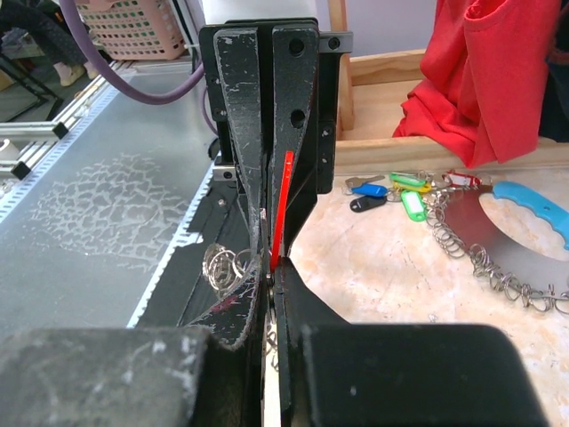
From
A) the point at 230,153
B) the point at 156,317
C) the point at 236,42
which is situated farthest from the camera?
the point at 156,317

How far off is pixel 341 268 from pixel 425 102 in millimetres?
259

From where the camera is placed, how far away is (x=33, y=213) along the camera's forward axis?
22.66 inches

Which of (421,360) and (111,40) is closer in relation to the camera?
(421,360)

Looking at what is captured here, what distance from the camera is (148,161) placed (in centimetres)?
60.3

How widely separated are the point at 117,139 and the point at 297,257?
0.46m

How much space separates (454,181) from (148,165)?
48.0 cm

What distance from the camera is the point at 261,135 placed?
171 millimetres

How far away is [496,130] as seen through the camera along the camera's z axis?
0.36 meters

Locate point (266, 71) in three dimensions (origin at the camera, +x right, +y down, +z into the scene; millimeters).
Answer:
(-9, -71, 170)

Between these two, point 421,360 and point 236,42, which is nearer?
point 421,360

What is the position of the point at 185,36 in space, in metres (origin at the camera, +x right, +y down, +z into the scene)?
(-0.225, -0.410, 0.786)

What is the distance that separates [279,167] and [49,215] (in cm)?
55.0

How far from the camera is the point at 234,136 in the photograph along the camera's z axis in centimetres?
17.3

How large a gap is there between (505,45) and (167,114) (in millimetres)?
584

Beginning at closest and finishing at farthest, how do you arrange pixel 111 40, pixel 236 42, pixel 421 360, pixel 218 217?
pixel 421 360
pixel 236 42
pixel 218 217
pixel 111 40

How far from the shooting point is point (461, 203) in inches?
16.56

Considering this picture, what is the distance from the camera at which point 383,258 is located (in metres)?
0.40

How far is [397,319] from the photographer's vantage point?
13.86 inches

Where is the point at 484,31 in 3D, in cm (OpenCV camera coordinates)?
(16.8, -15.5, 28.9)

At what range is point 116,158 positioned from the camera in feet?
2.06

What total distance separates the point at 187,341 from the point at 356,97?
2.046 feet
